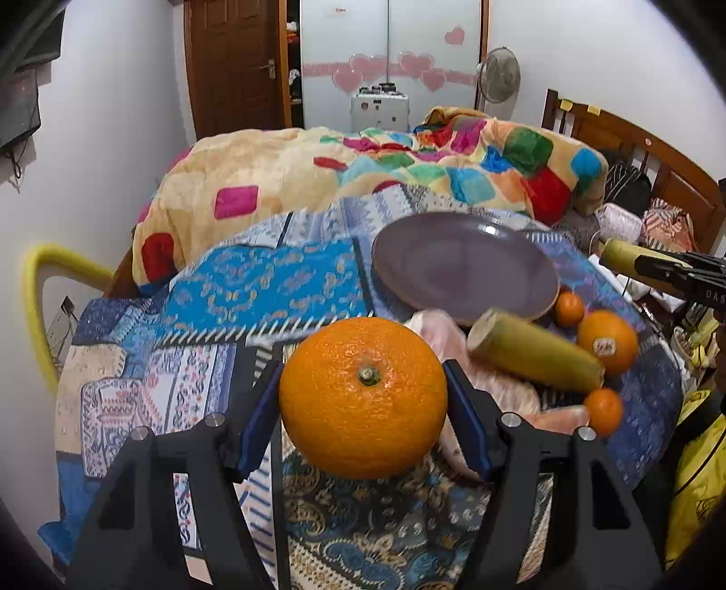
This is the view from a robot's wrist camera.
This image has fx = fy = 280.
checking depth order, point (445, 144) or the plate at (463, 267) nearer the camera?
plate at (463, 267)
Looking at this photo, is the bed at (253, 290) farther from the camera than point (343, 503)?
yep
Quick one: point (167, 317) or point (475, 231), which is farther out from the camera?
point (475, 231)
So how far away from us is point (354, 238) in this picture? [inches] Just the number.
12.5
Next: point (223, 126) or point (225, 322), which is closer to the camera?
point (225, 322)
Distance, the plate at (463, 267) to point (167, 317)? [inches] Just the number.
12.3
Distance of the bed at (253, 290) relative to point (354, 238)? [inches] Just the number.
5.1
